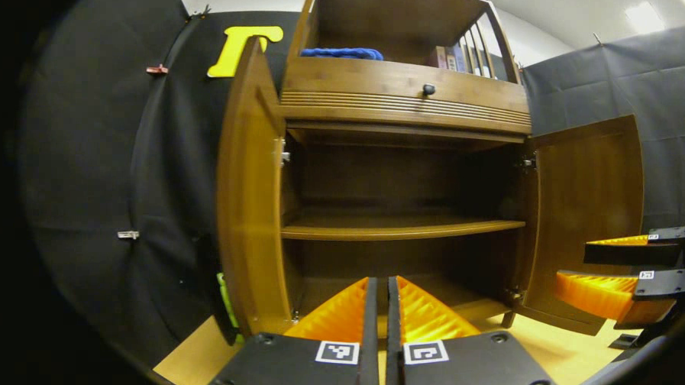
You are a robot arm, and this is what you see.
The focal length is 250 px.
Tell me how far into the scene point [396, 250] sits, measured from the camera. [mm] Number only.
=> 853
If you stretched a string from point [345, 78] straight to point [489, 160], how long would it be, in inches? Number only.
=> 18.8
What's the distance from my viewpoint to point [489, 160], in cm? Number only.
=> 60.0
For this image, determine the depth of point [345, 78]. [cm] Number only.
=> 42.5
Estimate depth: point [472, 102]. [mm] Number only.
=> 428
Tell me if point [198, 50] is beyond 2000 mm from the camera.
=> No.
